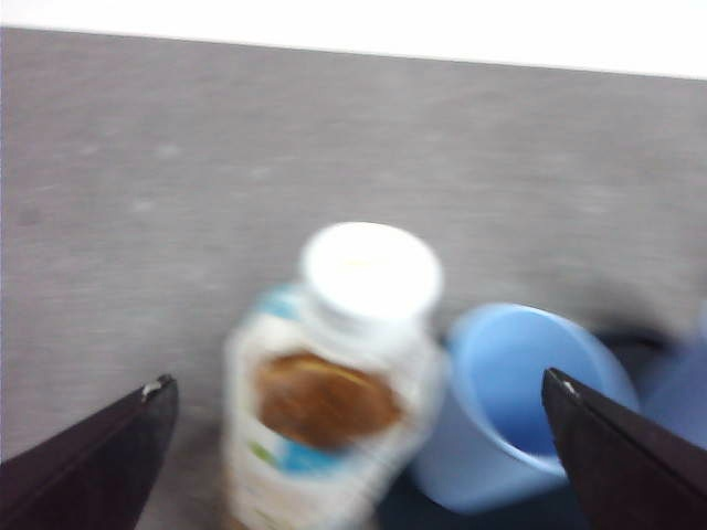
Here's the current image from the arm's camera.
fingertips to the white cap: Right: 0.1 centimeters, up: 2.9 centimeters and forward: 0.1 centimeters.
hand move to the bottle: Left: 0.8 centimeters, up: 0.2 centimeters and forward: 0.6 centimeters.
